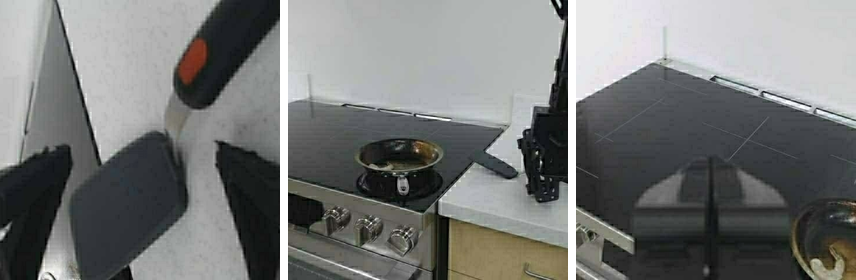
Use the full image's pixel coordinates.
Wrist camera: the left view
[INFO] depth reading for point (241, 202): 11 cm
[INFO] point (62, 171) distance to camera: 12 cm
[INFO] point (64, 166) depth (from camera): 12 cm
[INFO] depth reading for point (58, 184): 12 cm
